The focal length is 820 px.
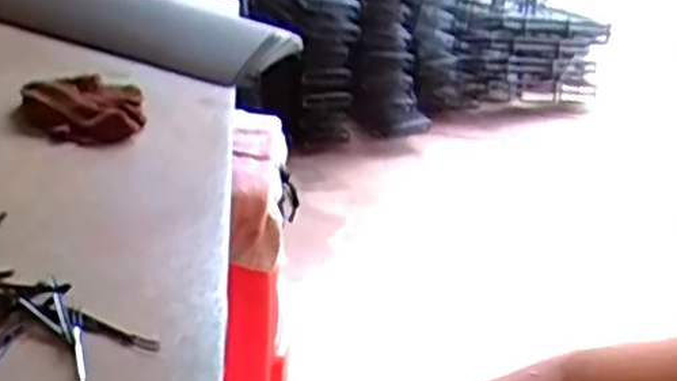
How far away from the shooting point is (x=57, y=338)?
2.161 ft

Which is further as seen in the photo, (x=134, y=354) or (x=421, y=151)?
(x=421, y=151)

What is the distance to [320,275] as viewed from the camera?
172.9 cm

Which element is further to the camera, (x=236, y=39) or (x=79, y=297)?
(x=236, y=39)

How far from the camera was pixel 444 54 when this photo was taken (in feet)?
6.455

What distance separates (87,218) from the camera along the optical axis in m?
0.802

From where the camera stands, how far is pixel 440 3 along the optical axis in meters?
1.930

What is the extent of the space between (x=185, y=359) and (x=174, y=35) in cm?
63.3

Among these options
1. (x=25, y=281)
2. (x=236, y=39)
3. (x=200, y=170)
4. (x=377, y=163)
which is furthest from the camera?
(x=377, y=163)

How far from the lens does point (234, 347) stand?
3.915 feet

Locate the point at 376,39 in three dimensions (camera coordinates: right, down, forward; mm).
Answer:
(81, -322, 1771)

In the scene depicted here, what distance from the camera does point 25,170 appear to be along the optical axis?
87.5cm

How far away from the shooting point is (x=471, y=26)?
1.991 metres

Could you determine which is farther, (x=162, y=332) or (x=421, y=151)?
(x=421, y=151)

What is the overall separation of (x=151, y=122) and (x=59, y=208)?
0.191 m

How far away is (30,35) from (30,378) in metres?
0.663

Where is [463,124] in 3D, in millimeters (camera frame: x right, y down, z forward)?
(318, -169, 2096)

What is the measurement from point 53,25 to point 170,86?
12.65 inches

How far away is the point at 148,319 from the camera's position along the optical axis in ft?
2.237

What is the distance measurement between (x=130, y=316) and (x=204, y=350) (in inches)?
2.86

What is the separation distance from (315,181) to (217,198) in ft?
3.483

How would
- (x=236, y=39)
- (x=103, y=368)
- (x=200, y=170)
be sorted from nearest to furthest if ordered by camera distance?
(x=103, y=368), (x=200, y=170), (x=236, y=39)

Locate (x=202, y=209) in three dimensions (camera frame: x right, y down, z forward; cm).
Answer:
(-13.6, 1.9, 82.5)
